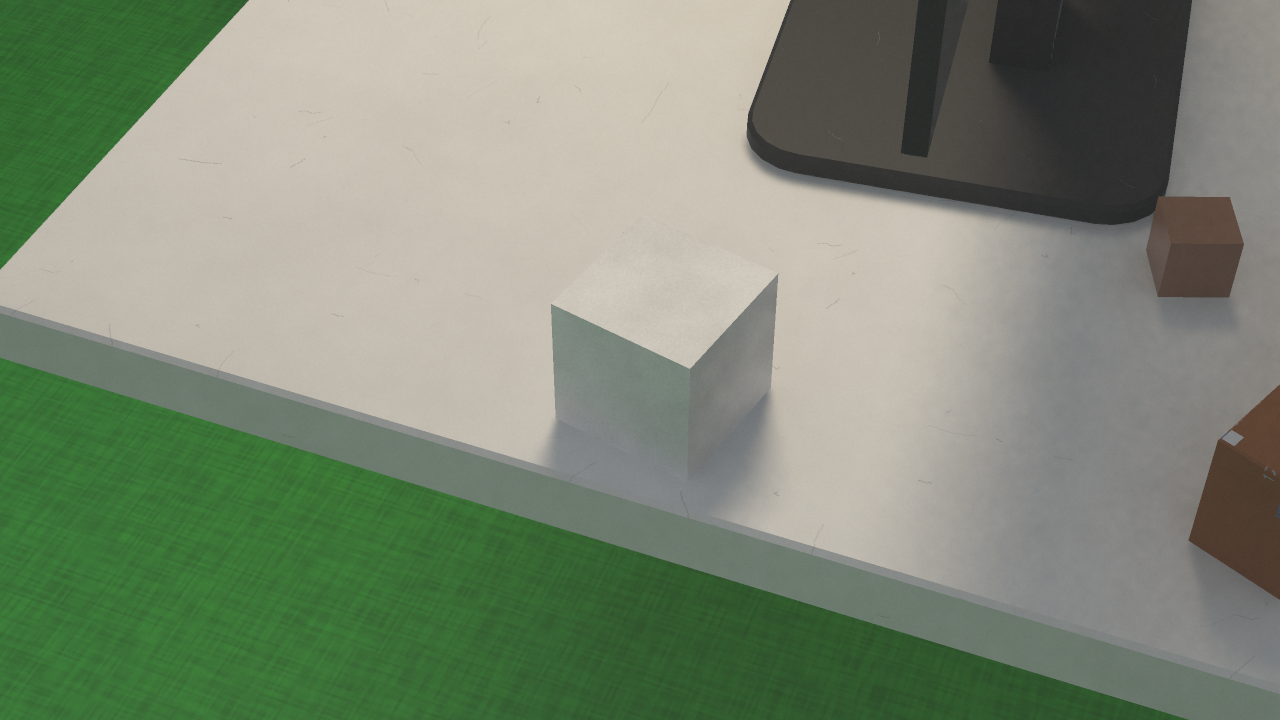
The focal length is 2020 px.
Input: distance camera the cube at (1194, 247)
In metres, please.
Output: ~0.745 metres
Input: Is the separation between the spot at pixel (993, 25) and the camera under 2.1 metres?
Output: yes
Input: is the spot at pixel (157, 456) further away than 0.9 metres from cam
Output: yes
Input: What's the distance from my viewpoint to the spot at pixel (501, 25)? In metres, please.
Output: ~0.887 metres
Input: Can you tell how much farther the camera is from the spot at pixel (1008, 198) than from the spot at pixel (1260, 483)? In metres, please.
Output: ~0.155 metres
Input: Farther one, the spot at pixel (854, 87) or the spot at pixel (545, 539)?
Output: the spot at pixel (545, 539)
